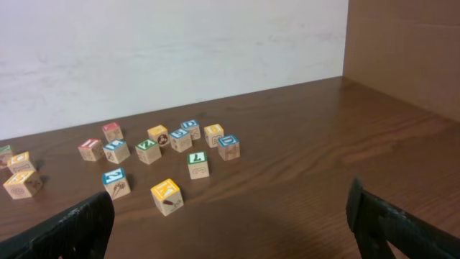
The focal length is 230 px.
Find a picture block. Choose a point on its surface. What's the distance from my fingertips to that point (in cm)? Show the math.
Where the fingertips would meet: pixel (227, 214), depth ≈ 9.5 cm
Picture block: pixel (23, 184), depth ≈ 35.0 cm
Forward = object depth - fingertip depth = 35.0 - 9.5 = 25.5 cm
Right of the fingertips ≈ -30.9 cm
Down from the fingertips ≈ 5.0 cm
Total distance = √(forward² + right² + down²) = √(25.5² + (-30.9)² + 5.0²) = 40.4 cm
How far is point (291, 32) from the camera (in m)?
0.61
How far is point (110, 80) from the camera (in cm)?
54.7
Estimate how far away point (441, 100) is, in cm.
46.4
